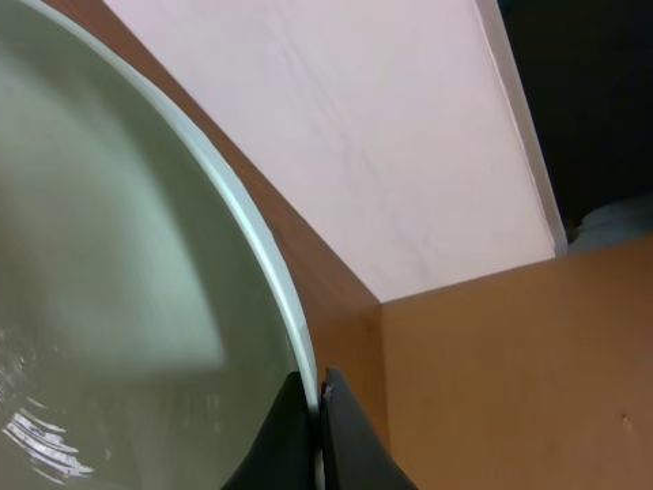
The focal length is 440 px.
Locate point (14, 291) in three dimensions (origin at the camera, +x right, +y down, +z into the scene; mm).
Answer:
(-89, 13, 121)

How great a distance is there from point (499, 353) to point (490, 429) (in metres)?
0.132

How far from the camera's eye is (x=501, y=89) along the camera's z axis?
0.601m

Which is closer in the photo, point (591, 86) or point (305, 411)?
point (305, 411)

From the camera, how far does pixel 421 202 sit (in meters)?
0.758

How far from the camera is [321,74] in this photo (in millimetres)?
583

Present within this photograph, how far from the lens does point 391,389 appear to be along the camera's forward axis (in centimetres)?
85.3

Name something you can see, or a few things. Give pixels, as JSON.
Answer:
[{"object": "pale plate", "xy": [49, 272]}]

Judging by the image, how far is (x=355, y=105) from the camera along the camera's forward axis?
2.031ft

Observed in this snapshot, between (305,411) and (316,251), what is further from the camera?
(316,251)

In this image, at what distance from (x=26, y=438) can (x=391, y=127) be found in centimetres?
59.8

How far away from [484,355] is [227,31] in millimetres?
667

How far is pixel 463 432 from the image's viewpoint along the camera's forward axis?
0.746m

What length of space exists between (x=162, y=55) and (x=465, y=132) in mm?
433

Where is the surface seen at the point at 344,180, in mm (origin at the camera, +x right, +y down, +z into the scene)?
(29, -106, 725)

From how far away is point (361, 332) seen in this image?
850 mm

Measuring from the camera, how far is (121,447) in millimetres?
121

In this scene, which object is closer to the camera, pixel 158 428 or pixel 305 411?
pixel 305 411
